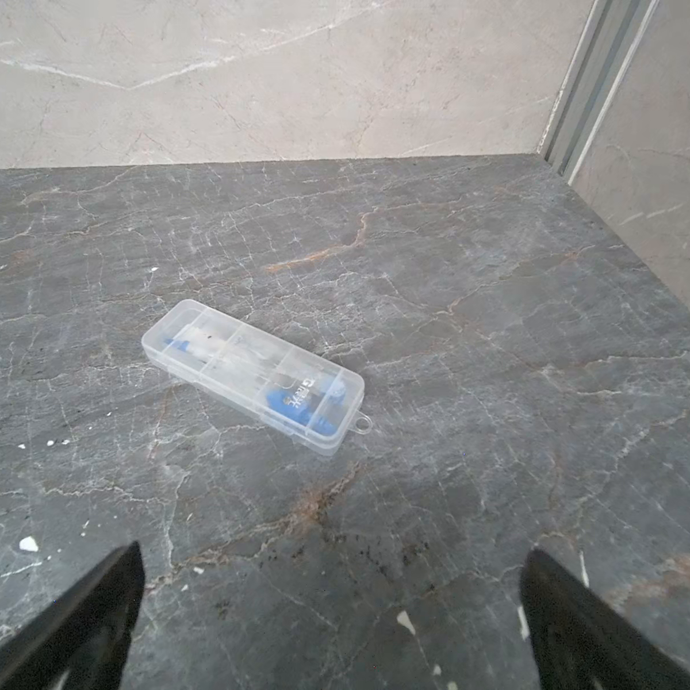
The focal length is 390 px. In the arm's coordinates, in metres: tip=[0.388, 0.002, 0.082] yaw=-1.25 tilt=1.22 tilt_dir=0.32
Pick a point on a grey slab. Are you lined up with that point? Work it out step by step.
Grey slab: pixel (576, 429)
Spot straight below the gripper: (324, 629)
Offset right in the image ≈ 0.134 m
Offset up in the image ≈ 0.082 m
Image right, in the arm's axes = (cos(yaw), sin(yaw)) = (cos(-1.25), sin(-1.25)) = (0.315, -0.949)
Image up, in the arm's axes = (-sin(yaw), cos(yaw)) = (0.949, 0.315)
Move = offset right × image right + offset up × image up = 0.134 × (0.315, -0.949) + 0.082 × (0.949, 0.315) = (0.120, -0.101) m
Target = tip + move = (0.388, 0.002) + (0.120, -0.101) = (0.508, -0.099) m
Distance to move = √(0.120² + (-0.101)²) = 0.157 m
Lined up (within 0.02 m)? 0.157 ≥ 0.02, so no
